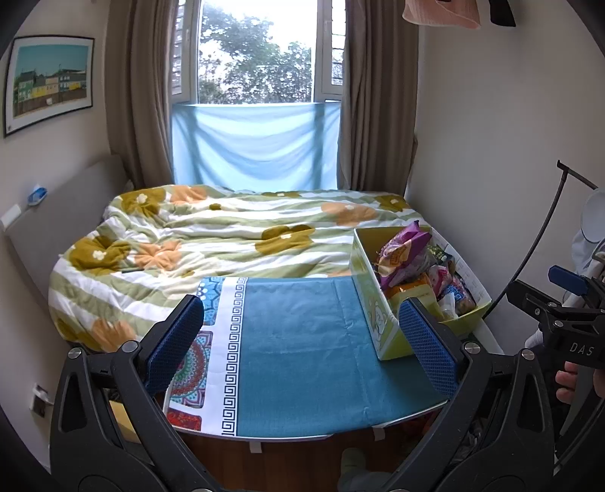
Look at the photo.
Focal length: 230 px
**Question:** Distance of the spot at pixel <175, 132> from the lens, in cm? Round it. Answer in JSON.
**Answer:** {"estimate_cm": 144}

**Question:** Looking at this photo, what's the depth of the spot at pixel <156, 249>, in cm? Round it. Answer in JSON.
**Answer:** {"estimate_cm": 103}

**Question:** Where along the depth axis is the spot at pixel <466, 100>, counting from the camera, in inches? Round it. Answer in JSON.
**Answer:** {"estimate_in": 35}

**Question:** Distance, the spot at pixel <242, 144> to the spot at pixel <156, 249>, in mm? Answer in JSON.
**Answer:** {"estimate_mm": 957}

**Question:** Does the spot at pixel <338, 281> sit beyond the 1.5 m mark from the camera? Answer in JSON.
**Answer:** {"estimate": false}

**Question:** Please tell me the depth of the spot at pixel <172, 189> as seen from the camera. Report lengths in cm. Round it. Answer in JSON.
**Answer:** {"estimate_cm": 136}

